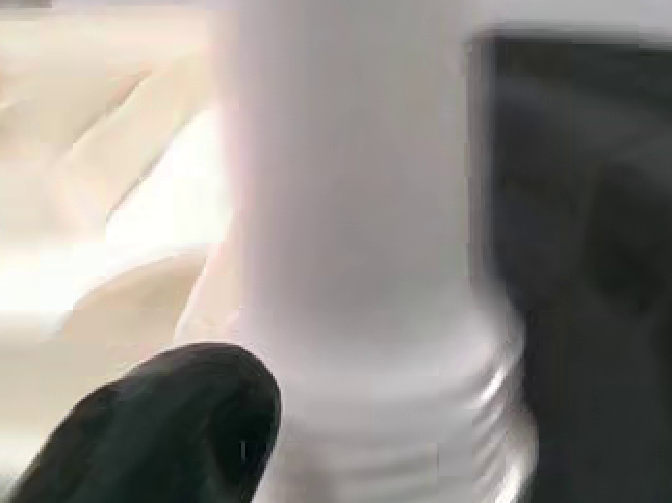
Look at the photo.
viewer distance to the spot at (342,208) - 112 mm
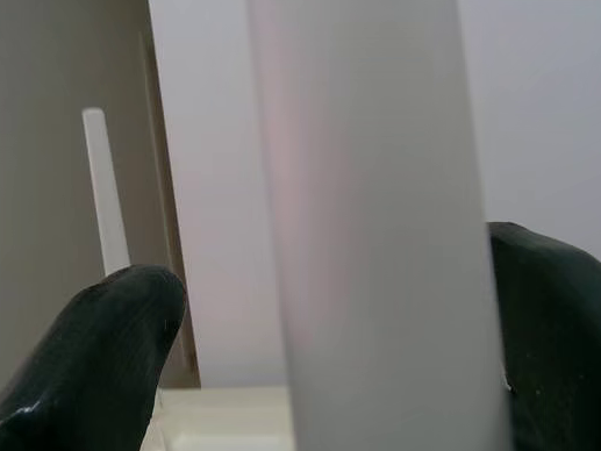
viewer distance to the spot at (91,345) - 63 mm
